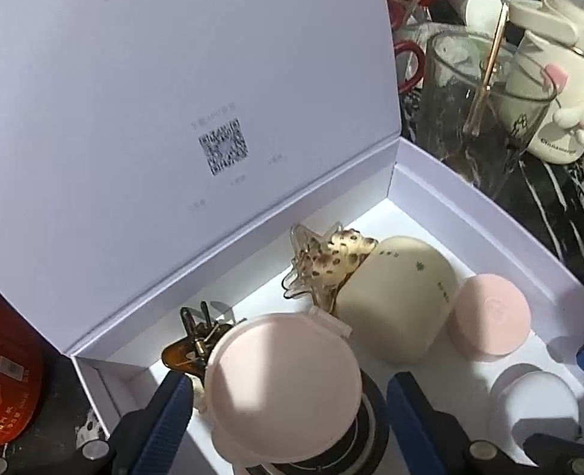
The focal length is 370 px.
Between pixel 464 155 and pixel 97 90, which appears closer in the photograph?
pixel 97 90

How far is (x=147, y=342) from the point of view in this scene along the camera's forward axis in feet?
0.586

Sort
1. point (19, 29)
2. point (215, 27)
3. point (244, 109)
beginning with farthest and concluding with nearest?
point (244, 109) → point (215, 27) → point (19, 29)

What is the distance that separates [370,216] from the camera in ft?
0.809

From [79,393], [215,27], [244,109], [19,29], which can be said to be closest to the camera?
[19,29]

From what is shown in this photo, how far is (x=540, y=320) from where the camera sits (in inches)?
7.17

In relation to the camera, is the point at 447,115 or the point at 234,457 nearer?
the point at 234,457

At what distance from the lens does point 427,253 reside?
16.7cm

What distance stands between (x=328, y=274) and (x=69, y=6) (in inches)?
6.37

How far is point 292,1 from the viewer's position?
137 mm

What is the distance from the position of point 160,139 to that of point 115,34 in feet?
0.152

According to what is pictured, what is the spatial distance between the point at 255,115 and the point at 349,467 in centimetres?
15.1

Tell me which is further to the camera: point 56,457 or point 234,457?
point 56,457

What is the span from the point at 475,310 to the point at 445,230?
0.060 m

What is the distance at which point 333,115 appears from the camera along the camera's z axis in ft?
0.587

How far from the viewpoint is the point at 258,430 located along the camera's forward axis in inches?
4.50

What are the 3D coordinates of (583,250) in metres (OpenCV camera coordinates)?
(0.233, 0.003, 0.228)

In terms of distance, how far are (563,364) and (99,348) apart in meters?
0.267

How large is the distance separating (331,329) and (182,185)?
8.4cm

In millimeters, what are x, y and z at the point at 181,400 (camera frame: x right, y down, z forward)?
(-32, 46, 96)

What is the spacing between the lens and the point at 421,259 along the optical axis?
0.165 m

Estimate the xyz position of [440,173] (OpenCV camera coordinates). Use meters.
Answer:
(0.087, -0.039, 0.203)

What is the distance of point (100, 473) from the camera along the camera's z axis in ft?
0.199
